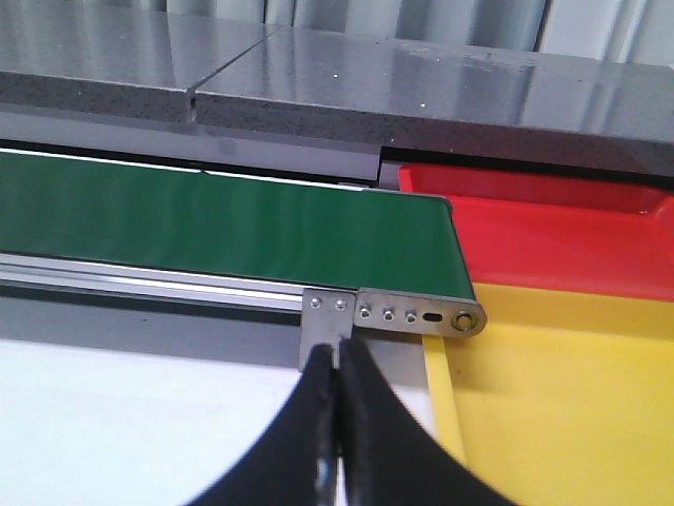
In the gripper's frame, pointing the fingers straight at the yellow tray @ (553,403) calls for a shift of 6 in to the right and 6 in down.
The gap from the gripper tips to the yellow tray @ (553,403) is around 11 in.
